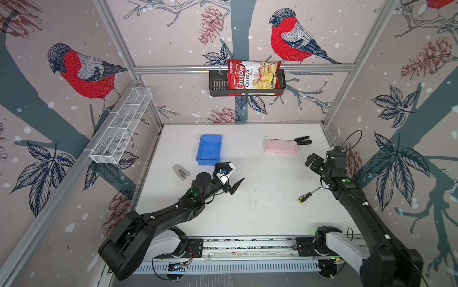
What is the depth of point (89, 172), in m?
0.68
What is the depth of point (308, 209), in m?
0.86
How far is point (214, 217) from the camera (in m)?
0.83
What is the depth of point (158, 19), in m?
0.79
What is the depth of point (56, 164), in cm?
55.5
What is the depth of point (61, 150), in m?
0.57
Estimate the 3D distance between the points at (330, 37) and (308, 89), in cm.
29.3
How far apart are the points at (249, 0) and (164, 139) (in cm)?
90.4
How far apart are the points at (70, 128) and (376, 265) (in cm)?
98.6
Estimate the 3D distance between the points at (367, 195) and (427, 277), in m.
0.35
